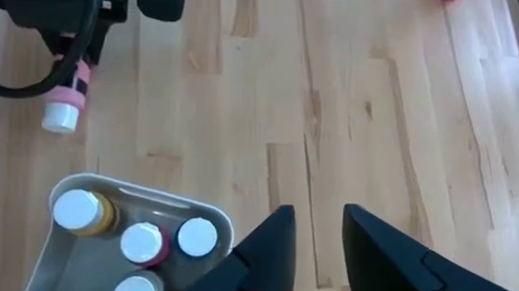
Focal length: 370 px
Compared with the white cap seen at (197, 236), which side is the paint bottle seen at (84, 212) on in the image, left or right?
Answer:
left
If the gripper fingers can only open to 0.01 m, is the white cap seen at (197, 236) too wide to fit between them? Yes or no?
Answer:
yes
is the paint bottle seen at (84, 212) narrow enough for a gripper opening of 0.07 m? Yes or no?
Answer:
yes
